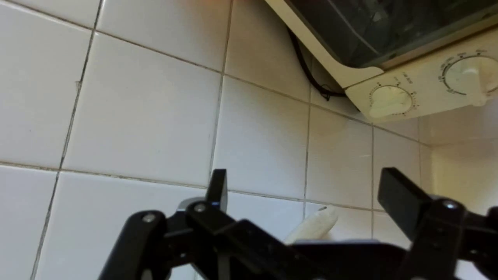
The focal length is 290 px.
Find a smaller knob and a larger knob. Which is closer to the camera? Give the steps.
Smaller knob: at (390, 100), depth ≈ 29.4 cm
Larger knob: at (470, 76), depth ≈ 22.7 cm
Comparison: 22.7 < 29.4
Answer: larger knob
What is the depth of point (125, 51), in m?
0.229
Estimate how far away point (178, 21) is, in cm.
25.6
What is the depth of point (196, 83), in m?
0.256
